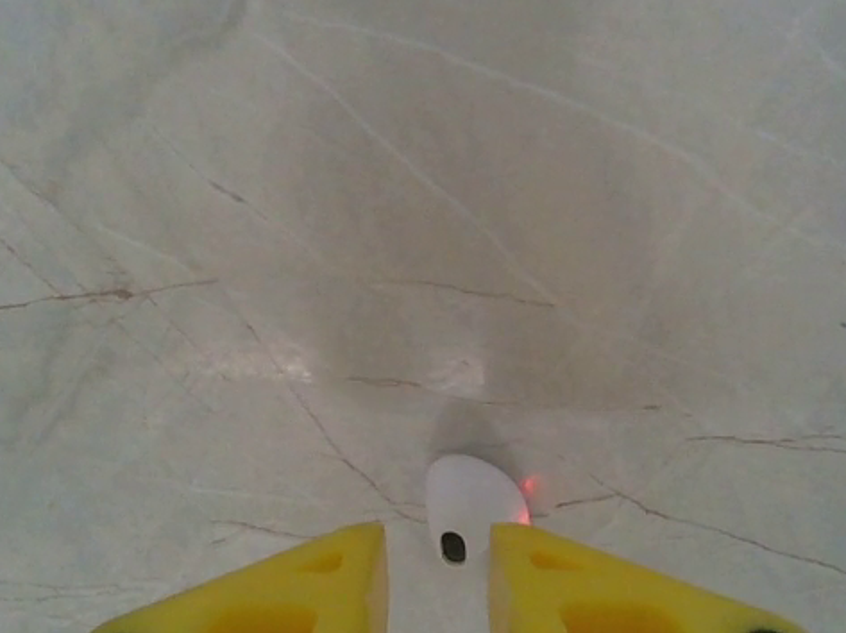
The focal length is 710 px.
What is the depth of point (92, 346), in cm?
10.7
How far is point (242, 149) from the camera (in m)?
0.092
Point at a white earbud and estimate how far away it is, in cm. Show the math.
Location: (471, 497)
Edges: (429, 527), (505, 476)
Span in pixels = √((505 − 429)² + (527 − 476)²) = 92 px
Real span ≈ 1.6 cm
Depth = focal length × real span ÷ span in pixels = 710 × 1.6 ÷ 92 = 12.3 cm
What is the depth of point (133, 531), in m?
0.123
